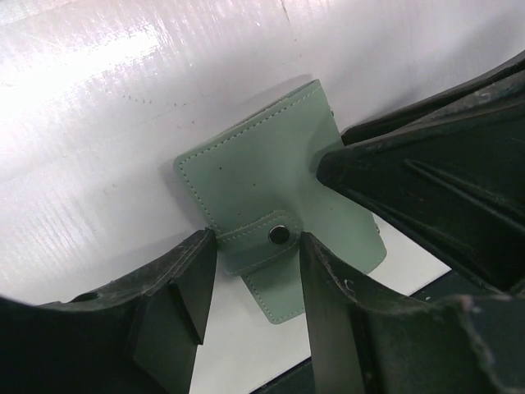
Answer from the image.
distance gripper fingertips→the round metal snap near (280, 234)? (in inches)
Approx. 0.6 inches
